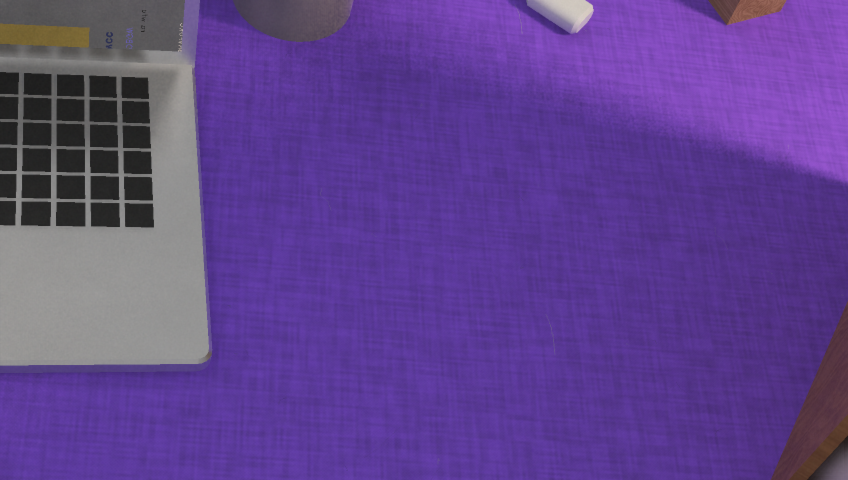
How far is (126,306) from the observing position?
2.711ft

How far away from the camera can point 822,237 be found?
981 millimetres

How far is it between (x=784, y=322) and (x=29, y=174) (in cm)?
46.2

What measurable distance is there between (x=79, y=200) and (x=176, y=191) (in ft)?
0.182

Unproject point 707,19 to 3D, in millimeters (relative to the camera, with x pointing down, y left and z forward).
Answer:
(-157, -202, 1078)

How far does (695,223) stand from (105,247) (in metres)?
0.371

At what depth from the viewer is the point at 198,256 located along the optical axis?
85.5cm

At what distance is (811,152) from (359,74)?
0.311 metres

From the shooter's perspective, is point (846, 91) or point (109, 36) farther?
point (846, 91)

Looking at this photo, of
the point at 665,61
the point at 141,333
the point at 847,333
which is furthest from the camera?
the point at 665,61

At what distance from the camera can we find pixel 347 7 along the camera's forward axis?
98.5cm

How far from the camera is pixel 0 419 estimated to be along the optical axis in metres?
0.785

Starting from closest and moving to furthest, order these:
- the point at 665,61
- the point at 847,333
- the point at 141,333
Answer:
the point at 141,333
the point at 847,333
the point at 665,61

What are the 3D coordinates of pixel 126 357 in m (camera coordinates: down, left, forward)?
(0.063, 0.159, 0.808)

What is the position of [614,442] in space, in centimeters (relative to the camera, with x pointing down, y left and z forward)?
(11.5, -10.8, 85.7)

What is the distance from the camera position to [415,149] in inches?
37.42

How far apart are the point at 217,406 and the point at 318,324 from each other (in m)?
0.079

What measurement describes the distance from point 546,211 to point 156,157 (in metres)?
0.242

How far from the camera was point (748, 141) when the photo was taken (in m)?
1.016

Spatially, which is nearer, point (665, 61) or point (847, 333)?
point (847, 333)

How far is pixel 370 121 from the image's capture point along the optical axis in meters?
0.956

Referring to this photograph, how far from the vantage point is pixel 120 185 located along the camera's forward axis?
0.872 m
